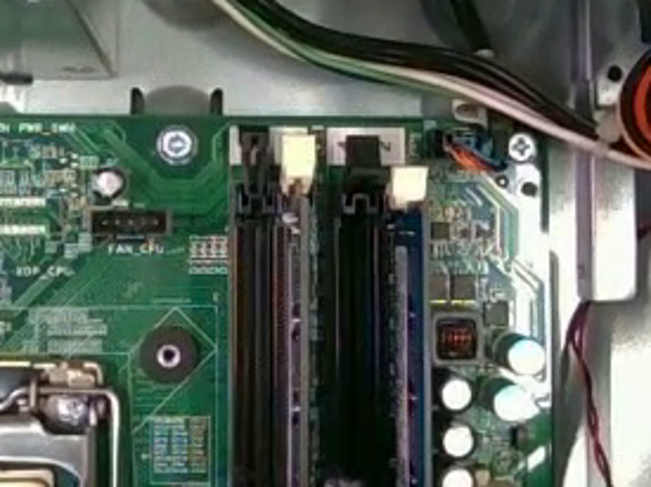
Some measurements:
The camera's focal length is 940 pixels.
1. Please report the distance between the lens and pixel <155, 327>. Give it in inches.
7.6 in.
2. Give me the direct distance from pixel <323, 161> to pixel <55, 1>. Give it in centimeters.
7.9 cm.
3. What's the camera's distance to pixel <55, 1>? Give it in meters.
0.125 m.
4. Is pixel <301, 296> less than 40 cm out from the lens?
Yes.
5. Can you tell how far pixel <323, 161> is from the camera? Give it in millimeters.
193 mm.
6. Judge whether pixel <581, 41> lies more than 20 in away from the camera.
No.
